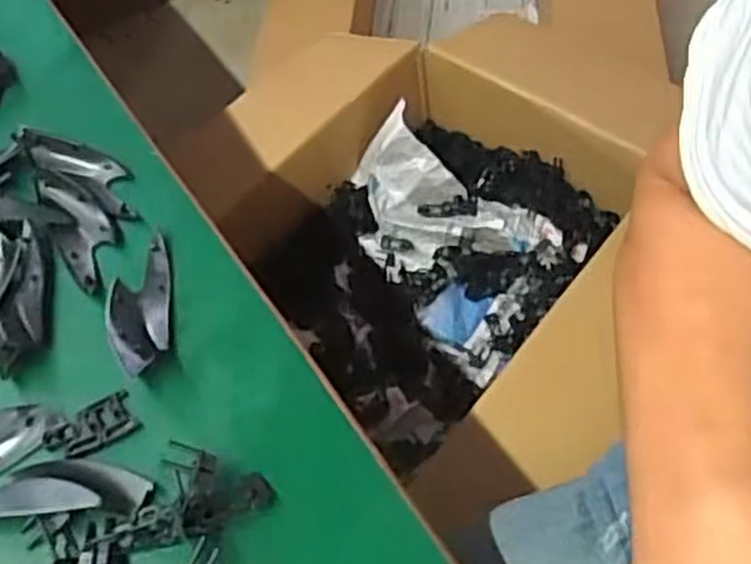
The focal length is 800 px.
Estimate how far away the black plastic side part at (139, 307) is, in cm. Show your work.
Edge pixels: (155, 234), (154, 368)
Physical span: about 7.8 cm
Span in pixels = sqrt((155 - 154)^2 + (368 - 234)^2) = 134 px
Distance from the camera = focal length * physical span / span in pixels = 800 * 7.8 / 134 = 46.6 cm
